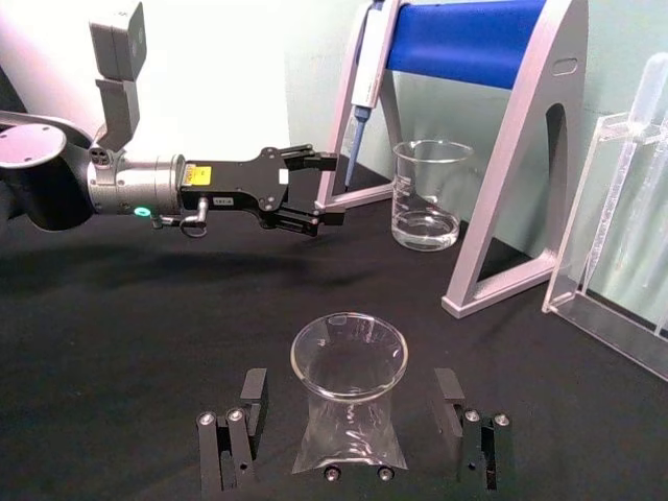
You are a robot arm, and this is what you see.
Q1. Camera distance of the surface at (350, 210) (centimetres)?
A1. Approximately 61.4 centimetres.

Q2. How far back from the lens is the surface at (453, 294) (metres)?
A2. Roughly 0.395 metres.

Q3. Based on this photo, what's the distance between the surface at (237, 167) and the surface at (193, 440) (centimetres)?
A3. I get 22.9 centimetres.

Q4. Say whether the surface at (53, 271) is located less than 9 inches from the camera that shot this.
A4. no

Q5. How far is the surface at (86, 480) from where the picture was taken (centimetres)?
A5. It's about 26.1 centimetres away.

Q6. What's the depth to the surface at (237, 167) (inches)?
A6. About 14.9 inches.

